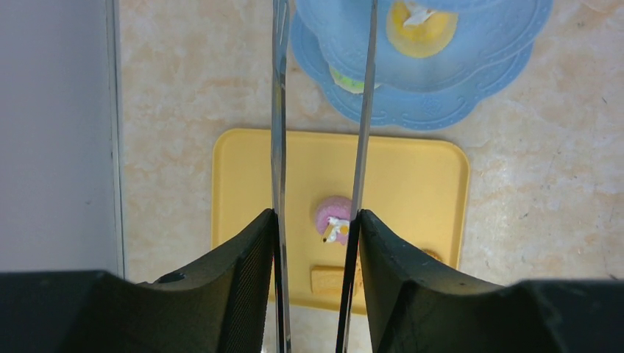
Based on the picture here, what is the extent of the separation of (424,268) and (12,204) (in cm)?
47.1

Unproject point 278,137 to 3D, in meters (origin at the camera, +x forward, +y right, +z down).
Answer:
(0.397, -0.048, -0.049)

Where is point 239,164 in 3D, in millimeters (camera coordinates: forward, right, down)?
(407, -99, -16)

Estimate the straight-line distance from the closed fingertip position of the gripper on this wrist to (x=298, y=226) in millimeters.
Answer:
259

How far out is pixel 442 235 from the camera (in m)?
0.37

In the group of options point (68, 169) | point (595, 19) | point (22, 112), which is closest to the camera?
point (595, 19)

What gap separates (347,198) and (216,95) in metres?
0.21

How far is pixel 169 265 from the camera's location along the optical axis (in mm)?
444

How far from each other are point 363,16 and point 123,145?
36.4 cm

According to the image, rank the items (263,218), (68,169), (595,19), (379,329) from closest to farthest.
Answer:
(379,329) < (263,218) < (595,19) < (68,169)

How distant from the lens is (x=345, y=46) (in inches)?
10.46

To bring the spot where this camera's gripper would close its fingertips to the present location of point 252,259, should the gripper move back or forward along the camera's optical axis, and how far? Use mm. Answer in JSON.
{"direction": "back", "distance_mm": 54}

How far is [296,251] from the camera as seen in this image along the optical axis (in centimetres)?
40.8

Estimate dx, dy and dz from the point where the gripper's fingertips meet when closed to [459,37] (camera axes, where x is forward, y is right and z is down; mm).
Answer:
(107, 116, -132)

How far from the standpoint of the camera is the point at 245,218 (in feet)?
1.36

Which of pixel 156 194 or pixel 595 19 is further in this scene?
pixel 156 194

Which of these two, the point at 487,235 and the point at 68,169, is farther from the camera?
the point at 68,169

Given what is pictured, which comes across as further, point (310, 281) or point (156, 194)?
point (156, 194)

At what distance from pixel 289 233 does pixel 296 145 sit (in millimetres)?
112

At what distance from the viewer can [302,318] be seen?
41.9cm

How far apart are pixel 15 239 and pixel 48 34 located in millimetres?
251

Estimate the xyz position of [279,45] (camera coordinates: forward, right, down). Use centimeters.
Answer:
(38.5, -4.6, -15.9)

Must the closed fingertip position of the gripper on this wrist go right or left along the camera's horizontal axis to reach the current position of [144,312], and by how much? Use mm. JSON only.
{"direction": "left", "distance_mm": 22}

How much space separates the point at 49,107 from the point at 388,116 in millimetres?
420

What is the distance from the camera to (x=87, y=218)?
0.46 metres

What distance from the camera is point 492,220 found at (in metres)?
0.37

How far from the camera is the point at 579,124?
34.0 cm
